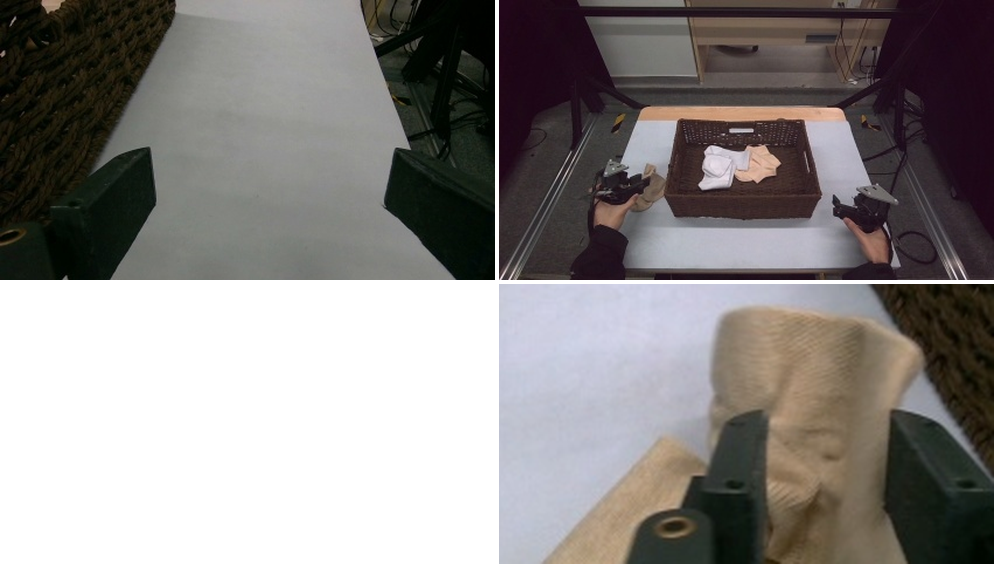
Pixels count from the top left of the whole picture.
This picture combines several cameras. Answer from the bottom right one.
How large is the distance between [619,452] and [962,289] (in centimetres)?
14.0

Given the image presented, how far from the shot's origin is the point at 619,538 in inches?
6.39

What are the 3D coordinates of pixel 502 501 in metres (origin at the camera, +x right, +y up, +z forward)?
(-0.085, -0.027, 0.173)

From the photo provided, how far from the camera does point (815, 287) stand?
233 millimetres

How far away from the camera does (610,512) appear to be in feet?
0.547

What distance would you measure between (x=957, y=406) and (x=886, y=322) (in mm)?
56

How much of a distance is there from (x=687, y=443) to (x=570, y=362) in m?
0.066

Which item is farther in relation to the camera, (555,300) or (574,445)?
(555,300)

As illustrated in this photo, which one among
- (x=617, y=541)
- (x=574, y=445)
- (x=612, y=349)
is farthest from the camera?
(x=612, y=349)

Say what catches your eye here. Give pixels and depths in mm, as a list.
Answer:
- tan sock (805, 366): 143 mm

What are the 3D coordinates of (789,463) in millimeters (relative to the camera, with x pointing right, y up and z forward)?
(13, -12, 140)

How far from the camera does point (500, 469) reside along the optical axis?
0.180 metres

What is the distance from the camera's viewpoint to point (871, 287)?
233mm

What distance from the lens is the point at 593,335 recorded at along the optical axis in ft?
0.709

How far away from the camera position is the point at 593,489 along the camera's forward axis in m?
0.176

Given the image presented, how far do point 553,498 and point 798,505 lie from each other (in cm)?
9.2

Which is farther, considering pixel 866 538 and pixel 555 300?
pixel 555 300

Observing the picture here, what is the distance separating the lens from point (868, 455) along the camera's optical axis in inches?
4.70
